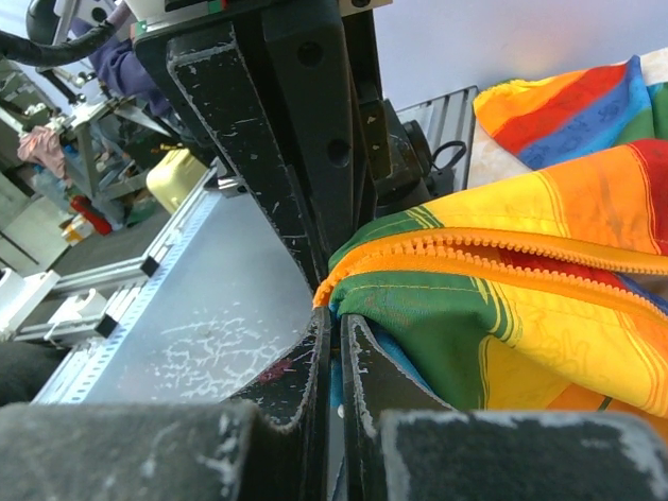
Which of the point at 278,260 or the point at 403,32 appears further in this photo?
the point at 403,32

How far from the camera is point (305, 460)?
0.04 m

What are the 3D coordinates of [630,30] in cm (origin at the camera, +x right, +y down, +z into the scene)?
(37.6, -27.9, 56.3)

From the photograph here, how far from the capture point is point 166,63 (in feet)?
0.45

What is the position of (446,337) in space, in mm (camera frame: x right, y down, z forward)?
(33, 26, 134)

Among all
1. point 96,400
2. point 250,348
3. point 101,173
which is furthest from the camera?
point 101,173

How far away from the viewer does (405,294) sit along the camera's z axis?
13.2 centimetres

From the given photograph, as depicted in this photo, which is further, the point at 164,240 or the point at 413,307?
the point at 164,240

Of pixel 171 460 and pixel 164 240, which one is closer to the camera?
pixel 171 460

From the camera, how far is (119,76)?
1183 millimetres

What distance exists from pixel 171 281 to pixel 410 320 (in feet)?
2.08

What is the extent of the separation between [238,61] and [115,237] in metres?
3.80

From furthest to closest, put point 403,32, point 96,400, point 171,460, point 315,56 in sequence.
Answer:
point 403,32 > point 96,400 > point 315,56 > point 171,460

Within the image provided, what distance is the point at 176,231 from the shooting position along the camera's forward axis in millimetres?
834

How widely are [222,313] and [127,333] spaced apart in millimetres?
176

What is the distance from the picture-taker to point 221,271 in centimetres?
65.3

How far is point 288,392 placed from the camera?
0.08m

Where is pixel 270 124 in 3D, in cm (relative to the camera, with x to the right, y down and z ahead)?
(-2.0, -4.0, 14.5)

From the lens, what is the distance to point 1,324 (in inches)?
31.53

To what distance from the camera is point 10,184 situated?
459.7 centimetres

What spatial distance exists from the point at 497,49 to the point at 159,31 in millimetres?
623

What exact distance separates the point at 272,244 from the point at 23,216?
4561mm

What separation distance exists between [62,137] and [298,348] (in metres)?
3.36
